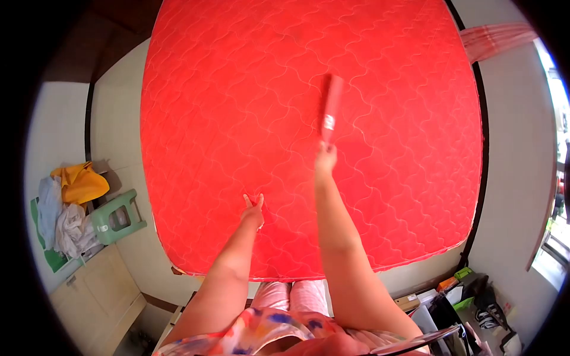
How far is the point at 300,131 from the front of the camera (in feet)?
2.049

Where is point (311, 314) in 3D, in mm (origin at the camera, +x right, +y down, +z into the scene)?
(20, 269, 306)

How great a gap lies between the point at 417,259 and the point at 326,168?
0.756m

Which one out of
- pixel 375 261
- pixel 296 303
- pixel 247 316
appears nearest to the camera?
pixel 247 316

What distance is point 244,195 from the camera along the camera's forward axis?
0.684 m

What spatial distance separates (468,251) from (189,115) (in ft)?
7.939

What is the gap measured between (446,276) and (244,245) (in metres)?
1.934

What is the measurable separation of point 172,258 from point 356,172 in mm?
1025

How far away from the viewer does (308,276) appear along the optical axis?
783 millimetres

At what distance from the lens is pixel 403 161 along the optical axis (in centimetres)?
66.4

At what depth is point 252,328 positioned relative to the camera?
0.777 ft

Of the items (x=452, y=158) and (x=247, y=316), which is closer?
(x=247, y=316)

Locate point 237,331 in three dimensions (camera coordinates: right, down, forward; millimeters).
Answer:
(-96, 220, 193)

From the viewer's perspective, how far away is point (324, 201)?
44.7 centimetres

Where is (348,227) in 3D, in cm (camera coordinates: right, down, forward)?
(10.6, 9.9, 39.3)

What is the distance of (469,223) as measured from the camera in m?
0.734

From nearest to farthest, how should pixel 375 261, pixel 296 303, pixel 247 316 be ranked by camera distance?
pixel 247 316
pixel 296 303
pixel 375 261

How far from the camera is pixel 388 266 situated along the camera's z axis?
2.549 ft

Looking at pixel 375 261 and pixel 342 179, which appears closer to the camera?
pixel 342 179

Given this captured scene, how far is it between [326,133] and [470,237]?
1.860 meters

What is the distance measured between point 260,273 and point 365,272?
2.081ft

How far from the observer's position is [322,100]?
0.594 metres
